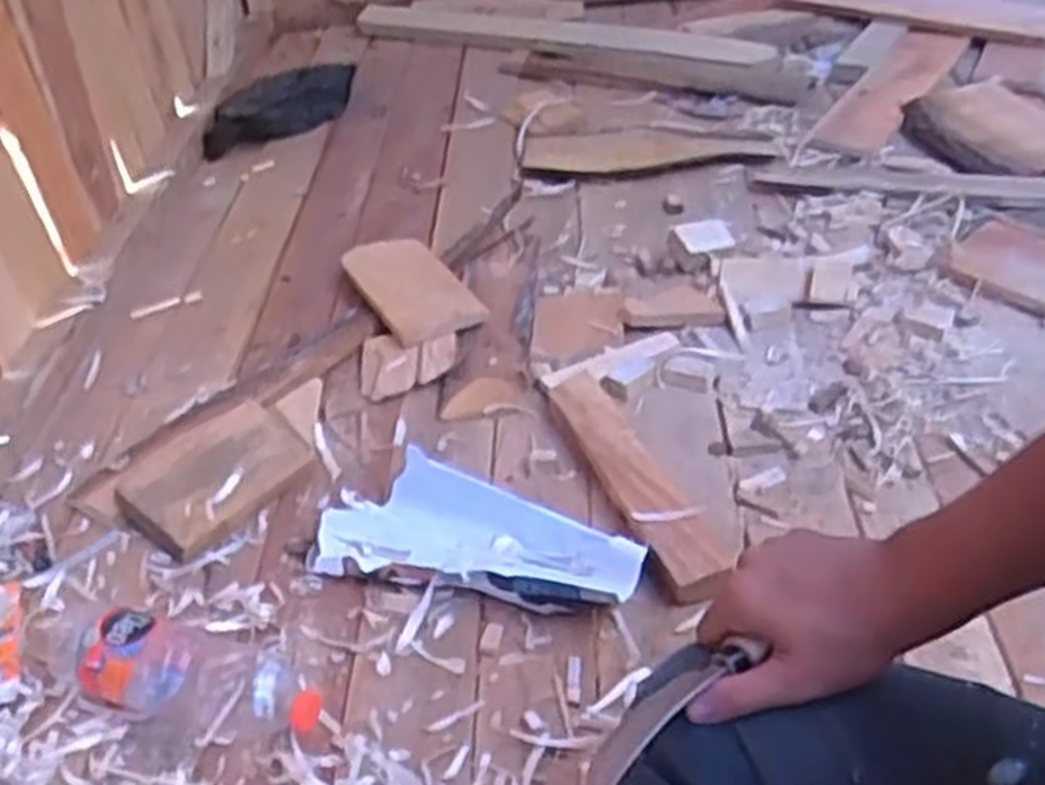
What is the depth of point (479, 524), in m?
0.866
